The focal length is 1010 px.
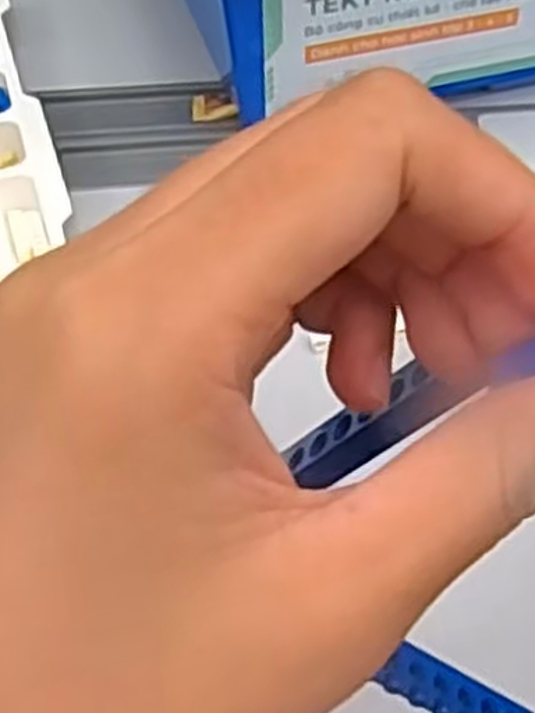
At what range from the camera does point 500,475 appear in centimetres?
13.4

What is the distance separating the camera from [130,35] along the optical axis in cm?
64.7

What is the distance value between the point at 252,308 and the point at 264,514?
2.8cm

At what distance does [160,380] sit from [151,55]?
0.553 metres

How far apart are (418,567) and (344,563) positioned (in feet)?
0.034

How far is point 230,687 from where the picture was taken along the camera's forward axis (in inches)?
4.75

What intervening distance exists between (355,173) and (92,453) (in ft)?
0.147

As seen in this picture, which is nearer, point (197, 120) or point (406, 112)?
point (406, 112)

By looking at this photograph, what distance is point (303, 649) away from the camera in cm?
12.2

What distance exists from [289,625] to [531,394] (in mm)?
46

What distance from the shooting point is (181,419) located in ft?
0.383

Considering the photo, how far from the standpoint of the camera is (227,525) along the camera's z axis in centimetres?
12.5

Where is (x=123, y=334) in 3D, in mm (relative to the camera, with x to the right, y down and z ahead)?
(-16, -3, 115)

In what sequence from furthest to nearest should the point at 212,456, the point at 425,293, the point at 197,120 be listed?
the point at 197,120
the point at 425,293
the point at 212,456

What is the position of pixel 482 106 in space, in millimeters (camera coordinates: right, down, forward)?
(127, -147, 581)

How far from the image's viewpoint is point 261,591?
0.403 feet

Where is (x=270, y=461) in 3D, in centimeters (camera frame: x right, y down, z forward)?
(0.1, 1.3, 13.1)

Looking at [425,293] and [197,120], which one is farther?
[197,120]

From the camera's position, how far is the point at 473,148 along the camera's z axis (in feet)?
0.419

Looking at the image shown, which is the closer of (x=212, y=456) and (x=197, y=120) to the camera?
(x=212, y=456)

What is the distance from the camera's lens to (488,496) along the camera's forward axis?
13.3 centimetres

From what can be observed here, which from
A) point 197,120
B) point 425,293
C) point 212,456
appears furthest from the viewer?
point 197,120
